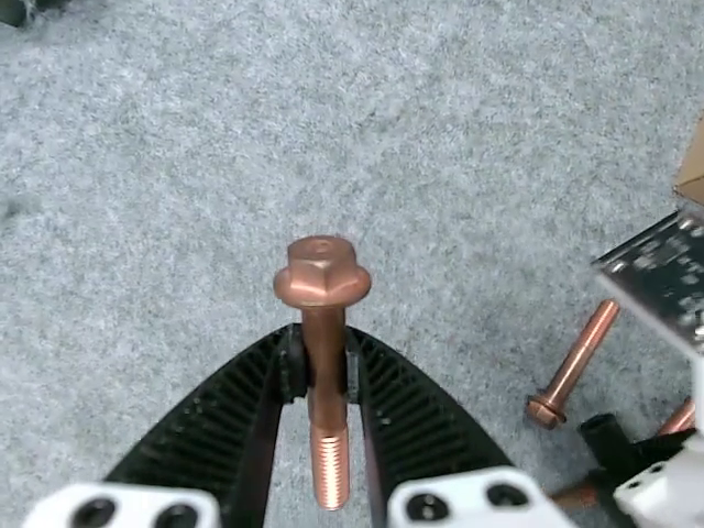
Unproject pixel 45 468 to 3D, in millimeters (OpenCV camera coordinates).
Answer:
(-148, 106, 254)

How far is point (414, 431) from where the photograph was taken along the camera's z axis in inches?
3.66

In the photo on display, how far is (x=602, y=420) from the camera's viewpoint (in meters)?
0.228

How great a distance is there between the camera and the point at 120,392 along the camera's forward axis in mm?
258

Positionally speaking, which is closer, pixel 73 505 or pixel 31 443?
pixel 73 505

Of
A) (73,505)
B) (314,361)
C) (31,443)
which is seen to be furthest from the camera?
(31,443)

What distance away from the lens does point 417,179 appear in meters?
0.271

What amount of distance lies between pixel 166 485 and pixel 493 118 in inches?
9.96

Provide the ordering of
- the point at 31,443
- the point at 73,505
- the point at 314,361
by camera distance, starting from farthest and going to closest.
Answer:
the point at 31,443 → the point at 314,361 → the point at 73,505

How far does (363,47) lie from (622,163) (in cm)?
15.5

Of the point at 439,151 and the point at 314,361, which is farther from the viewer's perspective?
the point at 439,151

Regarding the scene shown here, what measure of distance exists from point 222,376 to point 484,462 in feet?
0.184

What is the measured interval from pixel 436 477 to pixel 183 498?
0.039m

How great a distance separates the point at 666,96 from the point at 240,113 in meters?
0.236

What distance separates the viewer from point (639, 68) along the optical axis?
279 mm

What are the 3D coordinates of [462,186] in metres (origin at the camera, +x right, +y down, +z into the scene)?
(0.067, -0.039, 0.271)

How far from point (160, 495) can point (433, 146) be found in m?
0.235

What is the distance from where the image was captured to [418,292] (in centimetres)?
26.3

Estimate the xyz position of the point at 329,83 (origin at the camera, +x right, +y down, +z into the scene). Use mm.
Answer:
(-5, -98, 280)

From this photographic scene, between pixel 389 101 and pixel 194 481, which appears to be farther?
pixel 389 101

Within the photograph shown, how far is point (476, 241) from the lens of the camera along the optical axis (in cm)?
26.6

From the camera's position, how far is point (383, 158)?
273mm

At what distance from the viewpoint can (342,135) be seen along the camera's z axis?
0.275m
